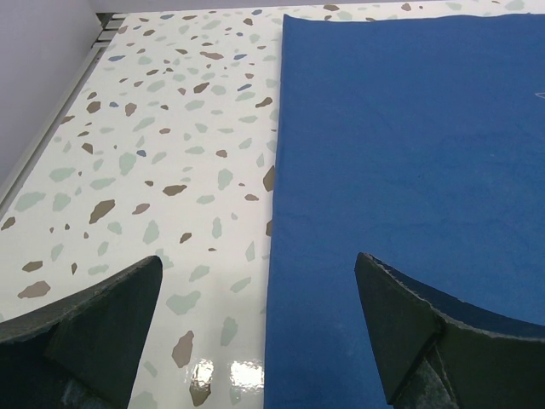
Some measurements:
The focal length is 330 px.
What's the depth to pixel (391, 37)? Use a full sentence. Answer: The range from the camera to pixel (391, 37) is 364 mm.
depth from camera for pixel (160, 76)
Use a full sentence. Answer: The picture puts pixel (160, 76) at a depth of 361 mm.
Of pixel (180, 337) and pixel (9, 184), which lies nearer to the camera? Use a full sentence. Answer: Between pixel (180, 337) and pixel (9, 184), the lens is nearest to pixel (180, 337).
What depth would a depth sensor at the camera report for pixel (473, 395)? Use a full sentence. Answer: The camera's distance to pixel (473, 395) comes out to 65 mm.
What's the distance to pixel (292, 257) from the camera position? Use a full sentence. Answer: Pixel (292, 257) lies at roughly 224 mm from the camera.
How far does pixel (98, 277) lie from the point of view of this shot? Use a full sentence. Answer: The distance between the lens and pixel (98, 277) is 228 mm.
